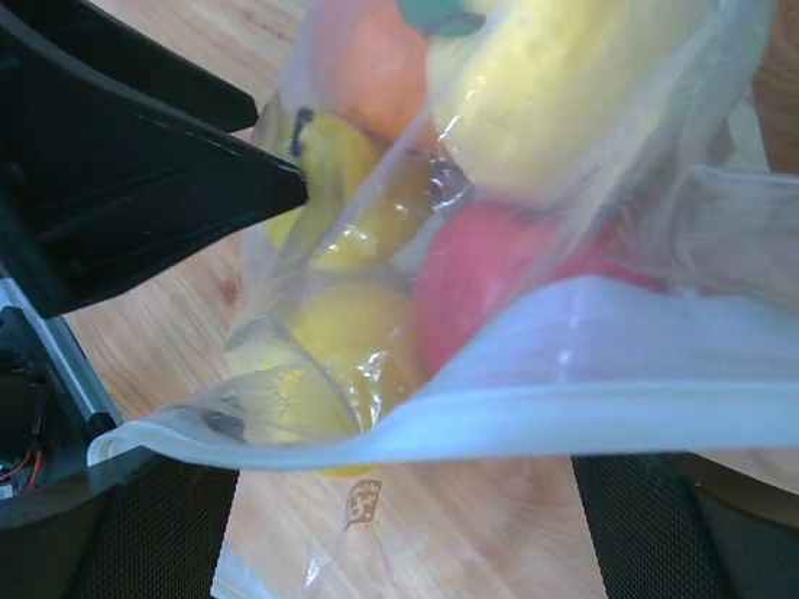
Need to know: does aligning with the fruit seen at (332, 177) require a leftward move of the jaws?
Yes

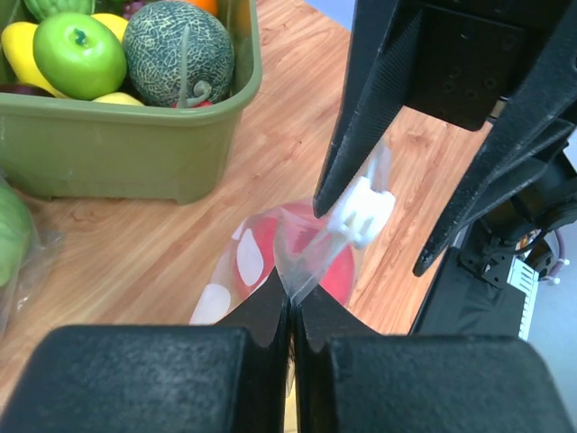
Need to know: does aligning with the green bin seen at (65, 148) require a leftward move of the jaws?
Yes

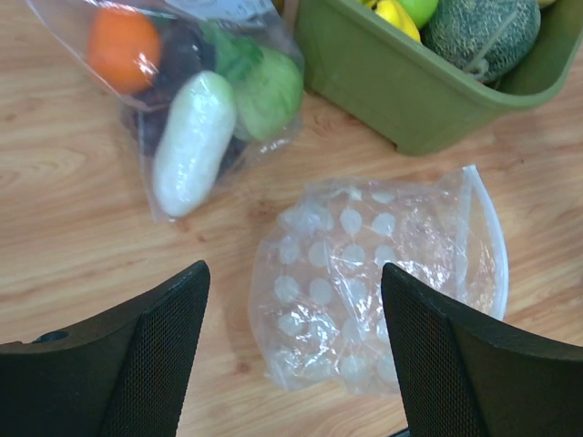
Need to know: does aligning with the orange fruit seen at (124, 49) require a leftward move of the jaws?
Yes

